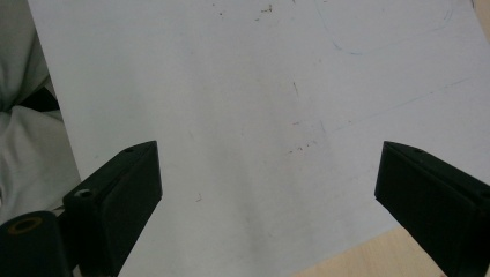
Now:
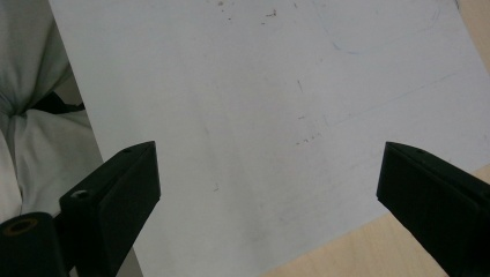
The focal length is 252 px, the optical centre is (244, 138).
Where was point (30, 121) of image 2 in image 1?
[14, 118]
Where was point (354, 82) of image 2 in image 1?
[355, 86]
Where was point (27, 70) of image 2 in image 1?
[13, 65]
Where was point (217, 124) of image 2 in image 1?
[203, 128]
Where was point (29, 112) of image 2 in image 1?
[14, 109]
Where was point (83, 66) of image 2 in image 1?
[60, 62]
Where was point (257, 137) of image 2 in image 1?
[246, 144]
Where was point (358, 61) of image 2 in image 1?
[361, 63]
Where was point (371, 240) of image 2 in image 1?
[369, 260]
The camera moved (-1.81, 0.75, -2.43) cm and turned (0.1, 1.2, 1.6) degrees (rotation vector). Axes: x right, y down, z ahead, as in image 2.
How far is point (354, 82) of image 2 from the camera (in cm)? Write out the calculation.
In image 1: (355, 86)
Lens distortion: small
Without the rotation = (355, 86) rotated by (-0.1, -1.2, -1.6) degrees = (347, 84)
Disparity in x = 347 - 354 = -7 px, too small to triangulate
Depth ≈ 31.6 cm
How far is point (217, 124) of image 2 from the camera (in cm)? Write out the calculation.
In image 1: (203, 128)
Lens distortion: small
Without the rotation = (203, 128) rotated by (-0.1, -1.2, -1.6) degrees = (197, 130)
Disparity in x = 197 - 217 = -20 px
Pixels from centre = 197 - 244 = -47 px
Depth = (focal length · move right - pixels from centre · move ahead) / disparity = (252 · (-1.81) - (-47) · (-2.43)) / (-20) = (-456.12 - 114.21) / (-20) = -570.33 / (-20) = 28.5 cm
